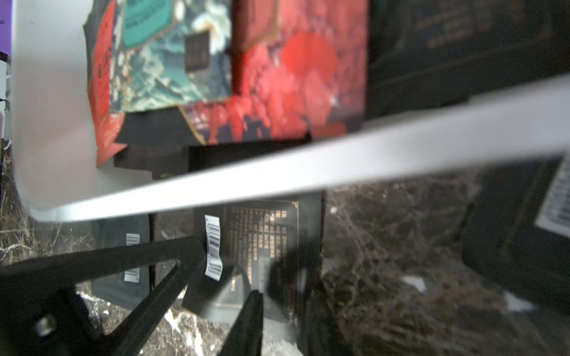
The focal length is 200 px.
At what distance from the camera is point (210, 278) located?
0.395 feet

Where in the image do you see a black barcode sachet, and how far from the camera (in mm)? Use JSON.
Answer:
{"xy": [264, 244], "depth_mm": 107}

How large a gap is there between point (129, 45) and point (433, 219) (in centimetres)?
12.9

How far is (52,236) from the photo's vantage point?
25.4 centimetres

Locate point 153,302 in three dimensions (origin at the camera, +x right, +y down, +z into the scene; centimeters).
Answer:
(-6.1, 5.3, 9.4)

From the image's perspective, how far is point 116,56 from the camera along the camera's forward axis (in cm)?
7.8

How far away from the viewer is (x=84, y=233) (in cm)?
21.3

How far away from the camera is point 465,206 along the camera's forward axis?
0.074 m

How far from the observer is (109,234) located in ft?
0.596

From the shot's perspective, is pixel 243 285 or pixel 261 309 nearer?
pixel 261 309

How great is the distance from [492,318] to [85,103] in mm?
217

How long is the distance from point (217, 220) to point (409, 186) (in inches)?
4.05

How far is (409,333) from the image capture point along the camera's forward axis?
81mm

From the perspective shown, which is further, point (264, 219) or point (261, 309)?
point (264, 219)

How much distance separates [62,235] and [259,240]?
0.285 m

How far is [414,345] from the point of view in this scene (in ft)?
0.263

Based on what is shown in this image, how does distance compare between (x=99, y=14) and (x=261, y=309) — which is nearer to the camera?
(x=261, y=309)

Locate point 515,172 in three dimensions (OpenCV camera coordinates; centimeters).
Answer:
(7.8, -0.3, 6.7)
